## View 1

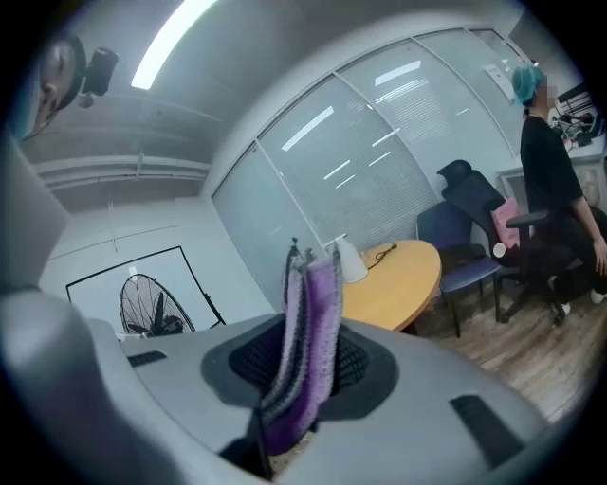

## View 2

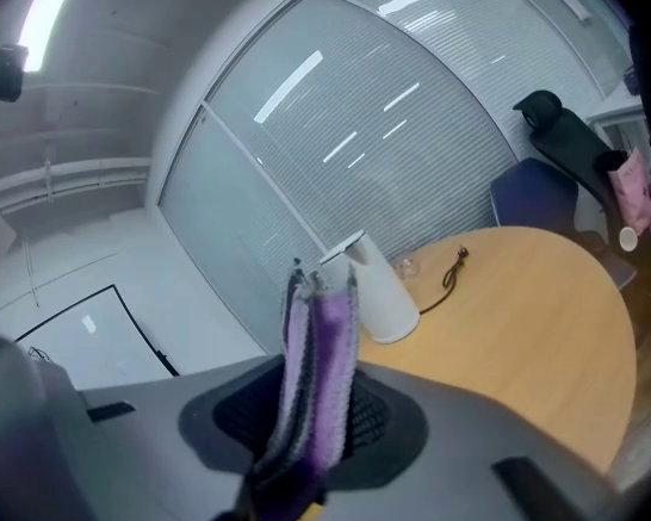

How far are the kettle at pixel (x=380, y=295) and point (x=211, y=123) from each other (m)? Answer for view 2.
1.47
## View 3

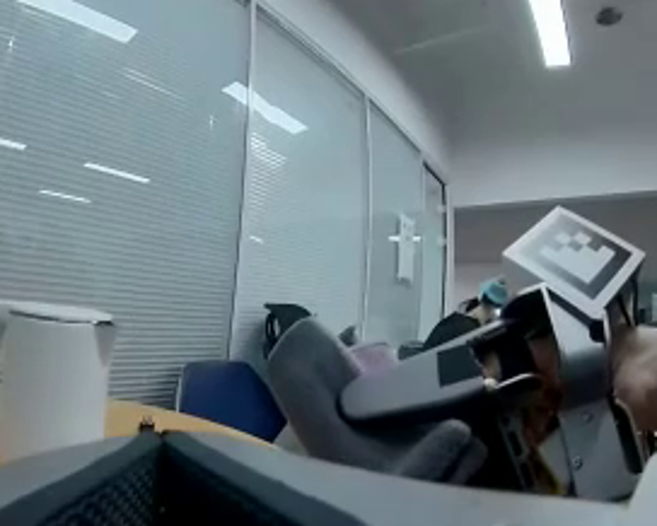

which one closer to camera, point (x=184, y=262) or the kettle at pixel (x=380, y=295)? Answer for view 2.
kettle at pixel (x=380, y=295)
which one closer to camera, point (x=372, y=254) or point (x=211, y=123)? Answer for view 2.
point (x=372, y=254)
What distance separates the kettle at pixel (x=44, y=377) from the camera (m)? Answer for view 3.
0.31
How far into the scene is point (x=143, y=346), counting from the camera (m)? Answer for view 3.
1.00
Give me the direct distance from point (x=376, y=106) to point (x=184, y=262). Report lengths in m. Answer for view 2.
1.84
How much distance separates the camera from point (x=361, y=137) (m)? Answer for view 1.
1.01
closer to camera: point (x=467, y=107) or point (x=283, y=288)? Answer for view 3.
point (x=283, y=288)
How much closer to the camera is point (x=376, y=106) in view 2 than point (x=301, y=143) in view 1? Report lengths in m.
0.54
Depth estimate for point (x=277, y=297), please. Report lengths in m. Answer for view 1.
1.79
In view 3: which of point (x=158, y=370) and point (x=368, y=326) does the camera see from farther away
point (x=368, y=326)
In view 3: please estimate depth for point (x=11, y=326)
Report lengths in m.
0.31
